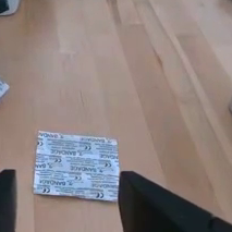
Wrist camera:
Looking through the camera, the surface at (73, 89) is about 461 mm away.
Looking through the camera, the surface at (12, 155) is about 368 mm away.
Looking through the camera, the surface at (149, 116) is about 454 mm away.
